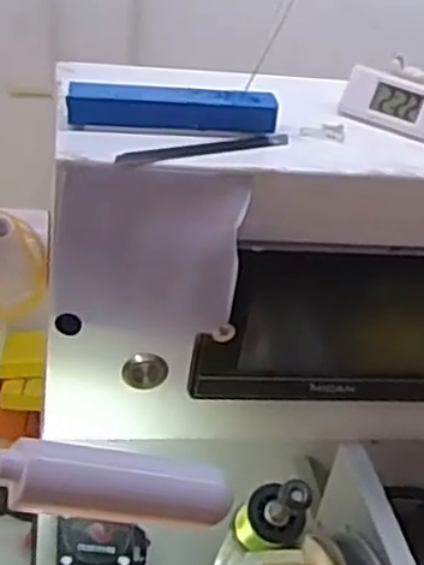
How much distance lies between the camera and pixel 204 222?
338mm

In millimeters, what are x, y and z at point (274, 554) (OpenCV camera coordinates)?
(28, 124, 386)

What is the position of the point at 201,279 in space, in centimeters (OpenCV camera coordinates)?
(-0.5, -0.1, 35.2)

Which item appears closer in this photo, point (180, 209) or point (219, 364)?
point (180, 209)

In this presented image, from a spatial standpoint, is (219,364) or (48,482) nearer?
(48,482)

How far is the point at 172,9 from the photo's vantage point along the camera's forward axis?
594mm

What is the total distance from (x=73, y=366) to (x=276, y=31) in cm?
35.3

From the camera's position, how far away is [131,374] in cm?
38.4

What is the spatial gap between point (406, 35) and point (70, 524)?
0.435 meters

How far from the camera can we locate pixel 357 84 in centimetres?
38.0

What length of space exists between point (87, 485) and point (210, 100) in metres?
0.161

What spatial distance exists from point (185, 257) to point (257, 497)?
0.391 feet

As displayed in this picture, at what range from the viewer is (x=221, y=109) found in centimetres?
34.5

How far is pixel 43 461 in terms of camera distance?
26.7 cm

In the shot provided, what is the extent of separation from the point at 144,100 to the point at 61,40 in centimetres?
27.8

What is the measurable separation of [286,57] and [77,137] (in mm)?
342

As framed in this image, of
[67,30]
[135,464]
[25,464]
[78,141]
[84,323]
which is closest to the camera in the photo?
[25,464]

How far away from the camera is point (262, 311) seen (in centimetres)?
45.4

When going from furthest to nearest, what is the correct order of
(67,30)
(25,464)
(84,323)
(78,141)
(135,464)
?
(67,30), (84,323), (78,141), (135,464), (25,464)

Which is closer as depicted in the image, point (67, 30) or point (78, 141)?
point (78, 141)

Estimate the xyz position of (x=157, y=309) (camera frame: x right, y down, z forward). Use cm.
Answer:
(-2.4, 1.2, 36.2)

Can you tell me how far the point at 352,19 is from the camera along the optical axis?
638mm

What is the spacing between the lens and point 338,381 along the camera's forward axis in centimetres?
40.3
